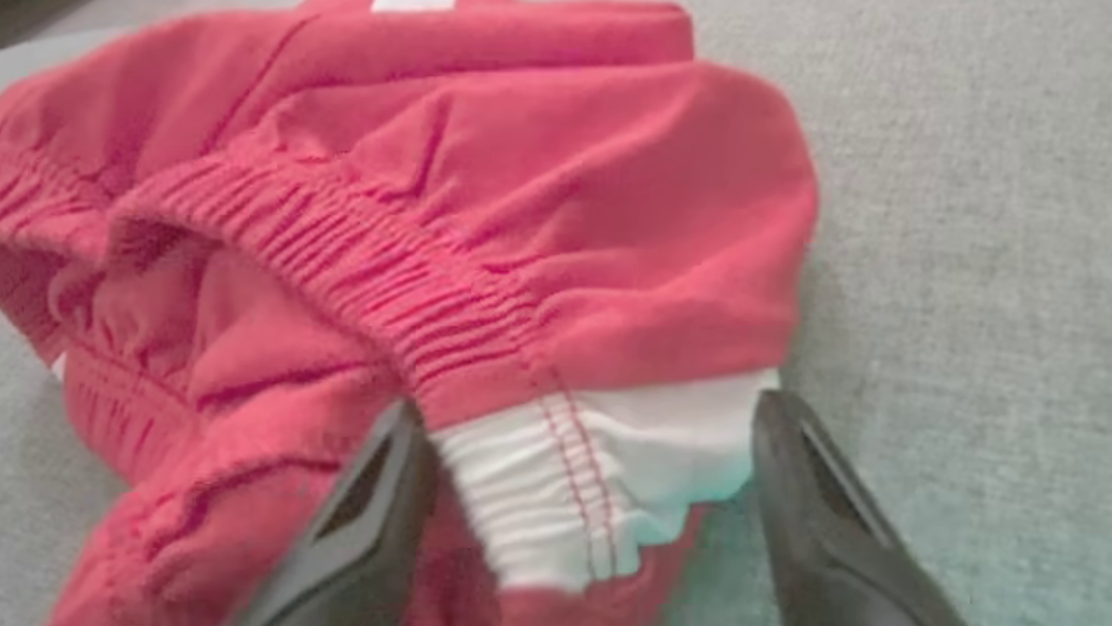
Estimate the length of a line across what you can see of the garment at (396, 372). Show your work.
Physical size: about 12.0 cm
Edges: (99, 452), (798, 265)
Size in pixels = sqrt((798 - 99)^2 + (452 - 265)^2) = 724 px
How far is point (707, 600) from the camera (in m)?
0.119
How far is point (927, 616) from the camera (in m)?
0.076
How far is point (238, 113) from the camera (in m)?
0.140
